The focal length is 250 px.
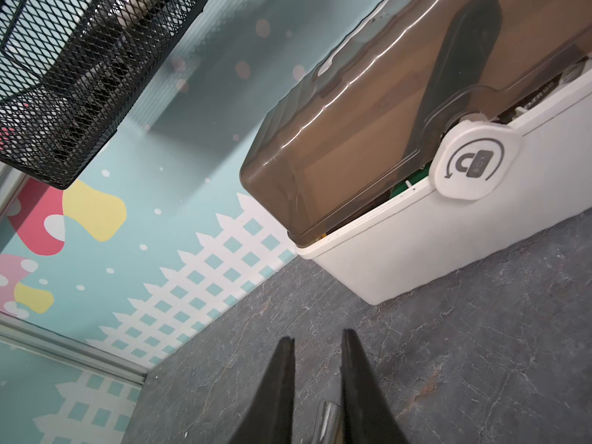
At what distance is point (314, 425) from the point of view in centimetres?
27.0

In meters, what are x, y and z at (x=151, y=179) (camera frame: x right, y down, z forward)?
(-0.251, -0.071, 0.453)

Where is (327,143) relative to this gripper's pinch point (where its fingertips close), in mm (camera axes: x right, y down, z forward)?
(12, -103, 87)

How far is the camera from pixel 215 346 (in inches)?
20.26

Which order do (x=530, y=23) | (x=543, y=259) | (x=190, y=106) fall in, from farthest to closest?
(x=190, y=106), (x=543, y=259), (x=530, y=23)

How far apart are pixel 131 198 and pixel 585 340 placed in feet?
1.971

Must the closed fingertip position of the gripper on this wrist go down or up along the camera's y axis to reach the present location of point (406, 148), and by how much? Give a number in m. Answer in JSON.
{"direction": "up", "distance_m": 0.099}

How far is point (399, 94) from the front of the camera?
0.158m

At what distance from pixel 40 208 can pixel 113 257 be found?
136 millimetres

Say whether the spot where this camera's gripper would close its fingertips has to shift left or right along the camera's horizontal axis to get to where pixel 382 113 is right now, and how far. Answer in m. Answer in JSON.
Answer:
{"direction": "right", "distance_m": 0.048}

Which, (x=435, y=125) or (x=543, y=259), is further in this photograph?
(x=543, y=259)

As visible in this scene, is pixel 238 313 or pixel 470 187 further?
pixel 238 313

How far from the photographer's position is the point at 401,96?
15.8cm

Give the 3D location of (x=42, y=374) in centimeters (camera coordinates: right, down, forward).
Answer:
(-55.4, 31.3, 59.5)

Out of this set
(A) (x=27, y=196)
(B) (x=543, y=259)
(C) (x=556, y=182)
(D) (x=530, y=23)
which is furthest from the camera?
(A) (x=27, y=196)

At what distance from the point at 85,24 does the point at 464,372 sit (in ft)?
1.344

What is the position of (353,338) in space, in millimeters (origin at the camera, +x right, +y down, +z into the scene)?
(20, 37, 85)

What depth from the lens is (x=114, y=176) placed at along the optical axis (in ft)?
1.469

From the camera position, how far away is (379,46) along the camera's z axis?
0.150m

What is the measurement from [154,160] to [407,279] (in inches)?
16.86

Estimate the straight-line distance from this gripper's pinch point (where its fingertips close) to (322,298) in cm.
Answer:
29.3

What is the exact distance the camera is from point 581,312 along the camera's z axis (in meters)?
0.176

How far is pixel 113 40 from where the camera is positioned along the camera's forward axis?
0.693 feet

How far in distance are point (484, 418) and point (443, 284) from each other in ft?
0.362

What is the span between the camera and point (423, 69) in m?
0.149

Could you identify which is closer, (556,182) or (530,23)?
(530,23)

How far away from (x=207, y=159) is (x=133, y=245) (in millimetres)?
237
